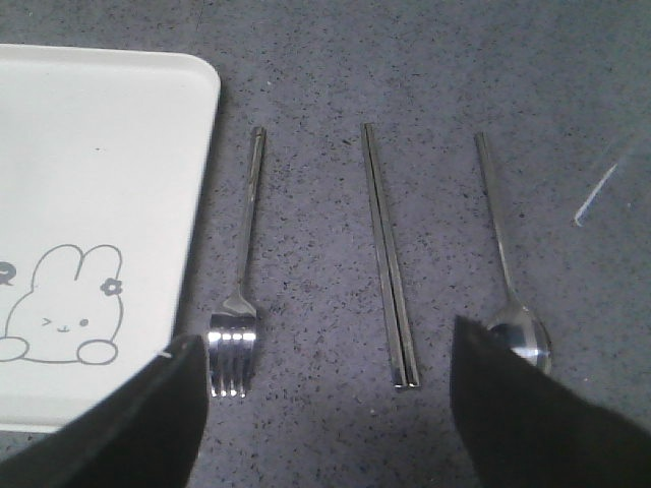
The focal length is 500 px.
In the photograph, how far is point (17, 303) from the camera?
277 mm

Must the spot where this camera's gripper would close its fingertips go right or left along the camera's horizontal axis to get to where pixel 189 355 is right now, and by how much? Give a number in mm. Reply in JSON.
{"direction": "left", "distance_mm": 30}

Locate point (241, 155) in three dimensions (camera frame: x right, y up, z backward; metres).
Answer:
(-0.055, 0.053, -0.342)

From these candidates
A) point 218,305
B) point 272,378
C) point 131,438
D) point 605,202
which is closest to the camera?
point 131,438

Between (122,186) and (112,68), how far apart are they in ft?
0.370

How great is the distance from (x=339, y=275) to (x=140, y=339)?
4.51 inches

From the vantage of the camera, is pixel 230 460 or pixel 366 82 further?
pixel 366 82

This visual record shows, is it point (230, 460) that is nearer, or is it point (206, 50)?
point (230, 460)

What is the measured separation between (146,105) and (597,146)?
0.322 m

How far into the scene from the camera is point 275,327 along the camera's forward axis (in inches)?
10.89

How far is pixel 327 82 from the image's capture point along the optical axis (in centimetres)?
38.4

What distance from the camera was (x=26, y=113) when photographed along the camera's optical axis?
0.353 m

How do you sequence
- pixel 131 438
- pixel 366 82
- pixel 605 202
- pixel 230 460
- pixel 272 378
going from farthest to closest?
1. pixel 366 82
2. pixel 605 202
3. pixel 272 378
4. pixel 230 460
5. pixel 131 438

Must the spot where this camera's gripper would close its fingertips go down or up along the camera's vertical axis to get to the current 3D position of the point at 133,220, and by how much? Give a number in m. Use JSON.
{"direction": "up", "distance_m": 0.039}

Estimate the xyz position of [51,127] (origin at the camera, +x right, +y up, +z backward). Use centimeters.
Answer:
(-18.6, 7.2, -34.7)

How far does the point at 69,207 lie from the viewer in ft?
1.024

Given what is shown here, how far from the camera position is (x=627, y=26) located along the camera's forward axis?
0.436m

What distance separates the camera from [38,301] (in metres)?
0.278

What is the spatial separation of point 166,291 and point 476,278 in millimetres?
180

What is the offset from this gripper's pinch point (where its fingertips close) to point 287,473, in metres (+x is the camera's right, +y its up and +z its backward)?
(-0.020, -0.082, -0.122)

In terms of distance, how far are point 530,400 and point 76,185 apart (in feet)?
1.021

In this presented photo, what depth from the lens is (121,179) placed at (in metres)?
0.326

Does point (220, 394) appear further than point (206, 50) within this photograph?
No

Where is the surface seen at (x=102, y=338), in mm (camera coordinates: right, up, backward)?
(-117, -56, -268)

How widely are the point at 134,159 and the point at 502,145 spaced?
254mm

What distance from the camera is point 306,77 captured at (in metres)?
0.386

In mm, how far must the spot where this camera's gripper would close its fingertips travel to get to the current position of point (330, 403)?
150
